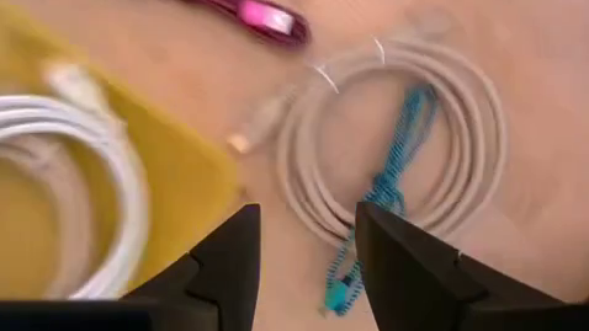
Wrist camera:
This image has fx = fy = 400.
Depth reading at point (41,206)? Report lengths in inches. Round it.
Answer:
About 10 inches.
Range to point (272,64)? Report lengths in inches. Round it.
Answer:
About 10 inches.
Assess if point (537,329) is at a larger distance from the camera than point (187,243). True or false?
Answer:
False.
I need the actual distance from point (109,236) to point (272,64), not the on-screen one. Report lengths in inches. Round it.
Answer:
About 6 inches.
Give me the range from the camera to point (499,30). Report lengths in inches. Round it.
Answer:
About 11 inches.
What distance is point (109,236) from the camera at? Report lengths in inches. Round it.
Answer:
About 9 inches.
